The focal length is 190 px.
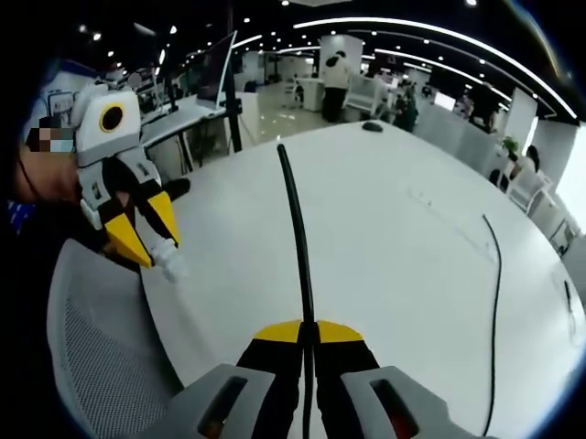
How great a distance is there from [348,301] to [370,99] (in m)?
2.909

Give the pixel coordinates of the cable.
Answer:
(295, 219)

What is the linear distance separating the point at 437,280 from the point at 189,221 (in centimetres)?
47.7

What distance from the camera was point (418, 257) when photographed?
0.301 m

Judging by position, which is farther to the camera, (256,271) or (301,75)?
(301,75)

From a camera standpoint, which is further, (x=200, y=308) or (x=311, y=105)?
(x=311, y=105)

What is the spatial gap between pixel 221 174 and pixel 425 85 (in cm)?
376.3

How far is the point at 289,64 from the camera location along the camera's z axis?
390.6 centimetres

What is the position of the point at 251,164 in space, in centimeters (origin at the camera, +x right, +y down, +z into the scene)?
(-13.7, -17.2, 49.9)

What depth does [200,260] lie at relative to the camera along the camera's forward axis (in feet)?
0.938

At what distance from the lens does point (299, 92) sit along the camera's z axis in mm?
3577

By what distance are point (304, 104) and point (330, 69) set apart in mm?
1191

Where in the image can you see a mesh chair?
[101,366]

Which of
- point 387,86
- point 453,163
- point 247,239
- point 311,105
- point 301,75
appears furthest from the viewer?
point 301,75

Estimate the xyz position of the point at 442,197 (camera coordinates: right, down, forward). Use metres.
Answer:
(0.402, -0.085, 0.441)

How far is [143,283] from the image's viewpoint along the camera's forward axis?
0.242 metres

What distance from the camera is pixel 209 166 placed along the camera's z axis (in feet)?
1.626

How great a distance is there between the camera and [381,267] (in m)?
0.288

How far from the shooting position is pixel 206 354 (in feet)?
0.611
